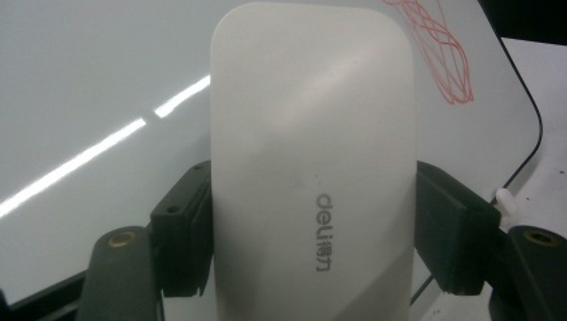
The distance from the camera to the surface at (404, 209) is 3.5 in.
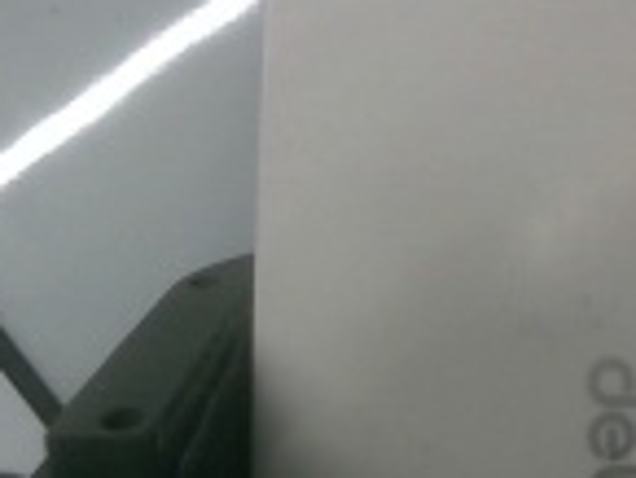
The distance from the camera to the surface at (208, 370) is 3.1 in.
